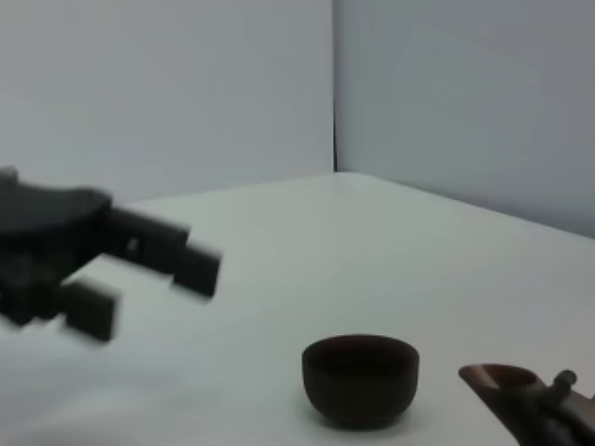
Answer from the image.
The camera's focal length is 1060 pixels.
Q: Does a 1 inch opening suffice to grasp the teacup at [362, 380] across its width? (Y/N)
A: N.
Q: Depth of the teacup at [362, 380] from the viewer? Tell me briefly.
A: The camera sees the teacup at [362, 380] at a depth of 17.5 inches.
